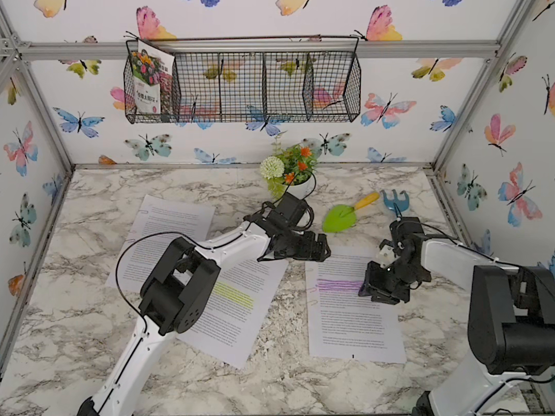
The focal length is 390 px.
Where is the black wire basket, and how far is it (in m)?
(288, 78), 1.008 m
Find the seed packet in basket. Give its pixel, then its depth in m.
(150, 66), 0.896 m
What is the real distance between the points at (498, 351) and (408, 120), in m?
0.803
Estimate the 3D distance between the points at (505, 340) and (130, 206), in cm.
93.0
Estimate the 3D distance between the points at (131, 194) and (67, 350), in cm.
46.4
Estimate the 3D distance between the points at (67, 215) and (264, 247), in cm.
64.7
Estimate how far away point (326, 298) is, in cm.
95.0
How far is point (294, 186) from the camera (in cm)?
103.5
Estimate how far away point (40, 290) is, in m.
0.977
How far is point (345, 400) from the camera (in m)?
0.807
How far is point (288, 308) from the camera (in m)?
0.937
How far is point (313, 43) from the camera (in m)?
0.957
